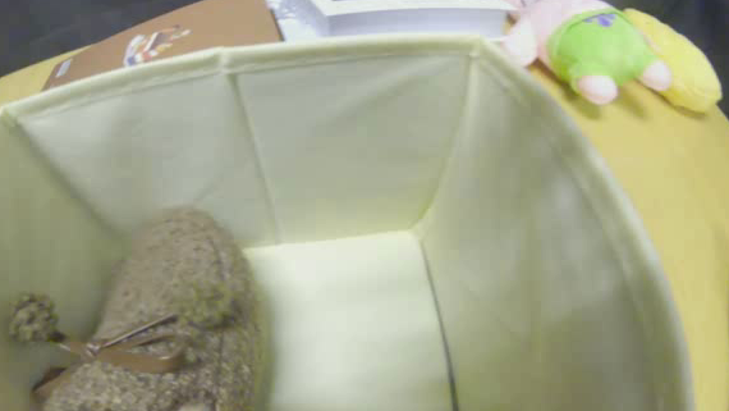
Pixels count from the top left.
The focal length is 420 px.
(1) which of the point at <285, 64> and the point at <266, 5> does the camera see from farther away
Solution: The point at <266, 5> is farther.
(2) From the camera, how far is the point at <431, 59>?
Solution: Depth: 158 mm.
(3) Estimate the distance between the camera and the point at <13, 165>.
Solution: The point at <13, 165> sits about 128 mm away.
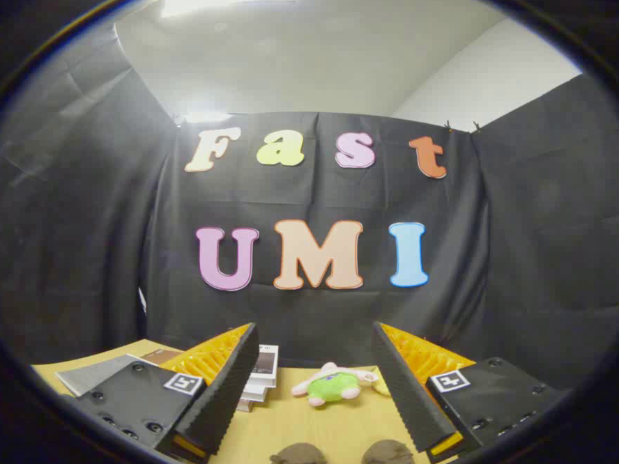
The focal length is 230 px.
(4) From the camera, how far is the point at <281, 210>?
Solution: Depth: 1003 mm.
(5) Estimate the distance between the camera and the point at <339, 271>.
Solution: The point at <339, 271> sits about 922 mm away.
